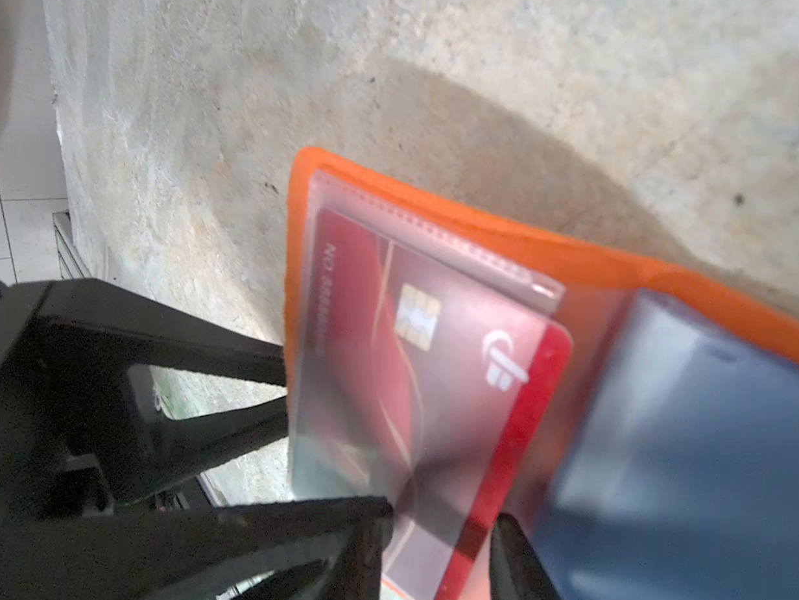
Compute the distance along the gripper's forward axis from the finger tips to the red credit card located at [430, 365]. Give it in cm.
0.8 cm
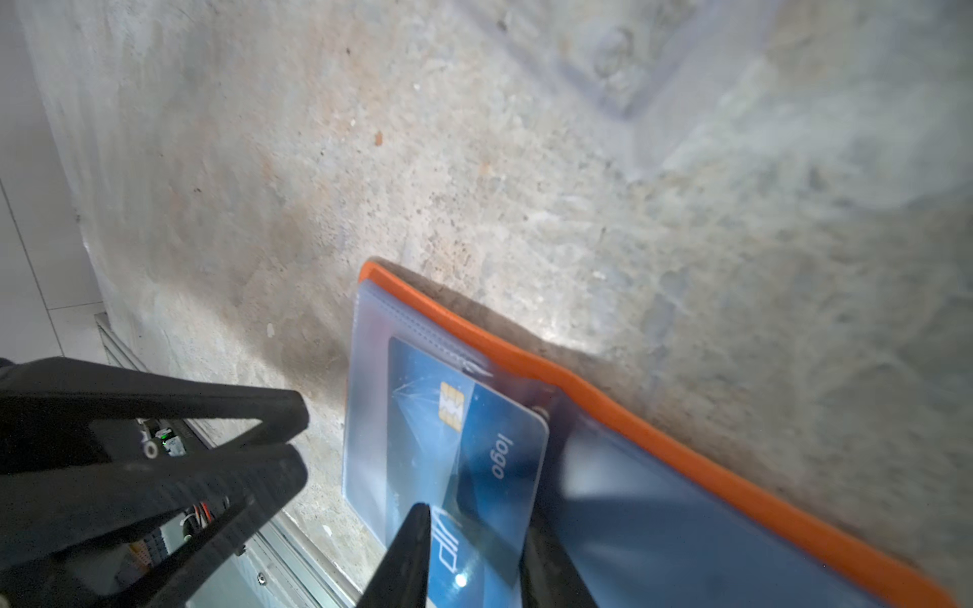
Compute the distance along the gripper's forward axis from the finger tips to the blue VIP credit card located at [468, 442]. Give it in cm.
0.8 cm
